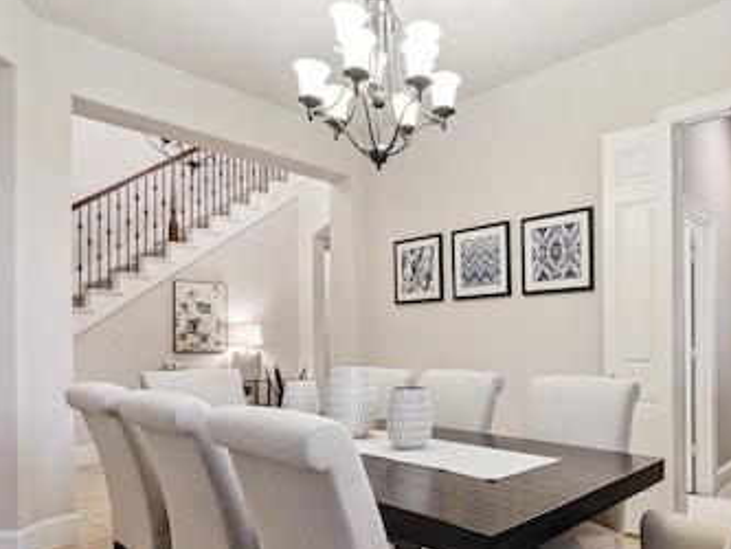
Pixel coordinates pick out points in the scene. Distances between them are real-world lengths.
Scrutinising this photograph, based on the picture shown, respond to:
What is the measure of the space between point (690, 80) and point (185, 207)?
5495mm

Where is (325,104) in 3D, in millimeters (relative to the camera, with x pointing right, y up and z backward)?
(-134, 667, -2386)

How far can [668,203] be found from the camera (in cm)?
288

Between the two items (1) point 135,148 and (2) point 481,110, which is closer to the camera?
(2) point 481,110

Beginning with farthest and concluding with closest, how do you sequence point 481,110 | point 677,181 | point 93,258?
point 93,258, point 481,110, point 677,181

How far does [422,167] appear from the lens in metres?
4.39

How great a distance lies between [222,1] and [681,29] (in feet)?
7.88

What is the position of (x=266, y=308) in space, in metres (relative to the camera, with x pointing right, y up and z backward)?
(-1.10, -0.44, -6.84)

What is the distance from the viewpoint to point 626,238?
304 cm

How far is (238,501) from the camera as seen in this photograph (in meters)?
1.60

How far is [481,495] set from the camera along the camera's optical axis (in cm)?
141

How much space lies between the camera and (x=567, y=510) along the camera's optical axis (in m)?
1.30

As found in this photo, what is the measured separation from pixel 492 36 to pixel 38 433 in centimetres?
325

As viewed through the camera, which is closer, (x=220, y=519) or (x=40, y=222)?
(x=220, y=519)

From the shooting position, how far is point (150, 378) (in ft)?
9.23

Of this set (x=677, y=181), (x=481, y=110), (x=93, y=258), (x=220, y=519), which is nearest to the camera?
(x=220, y=519)

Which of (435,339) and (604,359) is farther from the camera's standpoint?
(435,339)

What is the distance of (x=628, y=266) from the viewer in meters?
3.01

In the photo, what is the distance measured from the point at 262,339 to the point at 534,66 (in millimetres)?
4271

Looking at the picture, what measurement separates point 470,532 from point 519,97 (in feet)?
10.6

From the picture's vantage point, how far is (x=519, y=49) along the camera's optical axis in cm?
339

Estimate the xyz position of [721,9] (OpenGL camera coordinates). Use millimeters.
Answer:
(1843, 1351, -2828)

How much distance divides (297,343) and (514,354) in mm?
3913
